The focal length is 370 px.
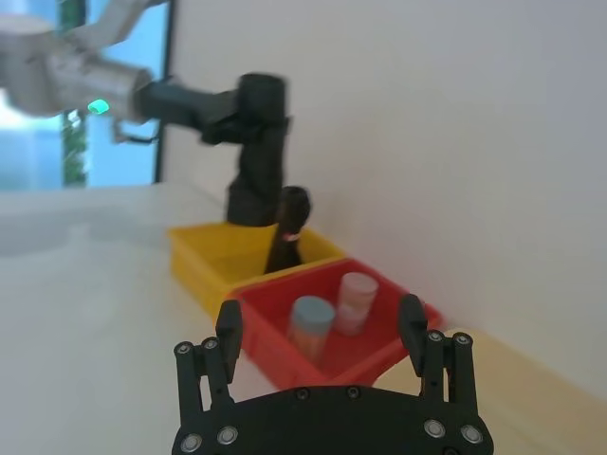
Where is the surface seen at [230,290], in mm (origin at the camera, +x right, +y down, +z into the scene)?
(-91, 78, 457)

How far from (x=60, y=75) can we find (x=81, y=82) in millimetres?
23

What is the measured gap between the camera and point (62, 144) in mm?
1987

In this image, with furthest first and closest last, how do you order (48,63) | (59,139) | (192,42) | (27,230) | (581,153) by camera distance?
1. (59,139)
2. (192,42)
3. (27,230)
4. (581,153)
5. (48,63)

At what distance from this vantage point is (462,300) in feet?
1.648

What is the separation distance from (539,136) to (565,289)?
0.572ft

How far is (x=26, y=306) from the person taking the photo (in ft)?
1.462

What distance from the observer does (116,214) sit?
69.3 cm

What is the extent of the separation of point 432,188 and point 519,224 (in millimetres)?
117

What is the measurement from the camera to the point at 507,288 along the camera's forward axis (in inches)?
18.09

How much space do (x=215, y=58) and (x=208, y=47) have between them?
3.8 cm

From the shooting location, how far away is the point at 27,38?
33.1 centimetres

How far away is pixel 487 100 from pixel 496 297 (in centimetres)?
24.4

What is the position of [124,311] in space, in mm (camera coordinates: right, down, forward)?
(-232, 108, 477)

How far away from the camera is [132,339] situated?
43.9 centimetres

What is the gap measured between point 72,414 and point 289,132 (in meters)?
0.521

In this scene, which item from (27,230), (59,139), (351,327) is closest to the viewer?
(351,327)

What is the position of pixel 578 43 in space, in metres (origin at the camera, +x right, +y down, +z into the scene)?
(0.281, -0.190, 0.380)

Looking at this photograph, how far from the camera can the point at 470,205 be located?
477 millimetres

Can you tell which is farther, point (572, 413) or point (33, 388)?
point (572, 413)

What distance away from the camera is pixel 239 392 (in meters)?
0.407

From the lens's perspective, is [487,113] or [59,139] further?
[59,139]

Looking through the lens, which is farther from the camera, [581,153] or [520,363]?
[520,363]
